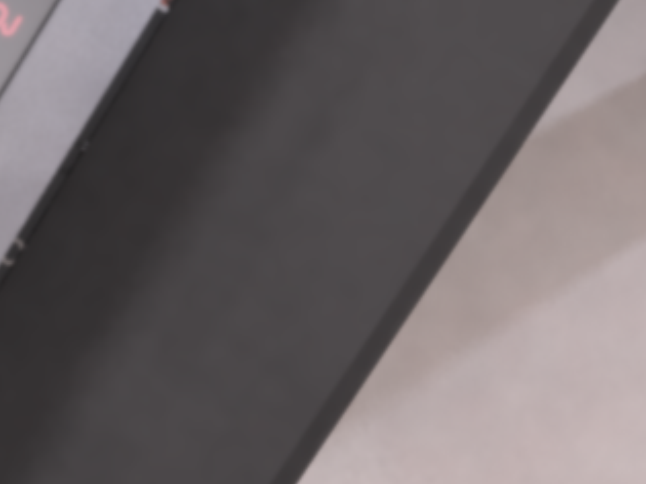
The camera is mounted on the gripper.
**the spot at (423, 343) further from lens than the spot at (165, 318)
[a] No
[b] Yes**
b

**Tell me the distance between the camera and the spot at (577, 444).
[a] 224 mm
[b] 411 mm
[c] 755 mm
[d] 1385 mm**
c

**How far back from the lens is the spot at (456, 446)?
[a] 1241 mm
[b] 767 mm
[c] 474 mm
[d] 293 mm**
b

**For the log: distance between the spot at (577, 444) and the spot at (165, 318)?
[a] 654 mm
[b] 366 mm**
a

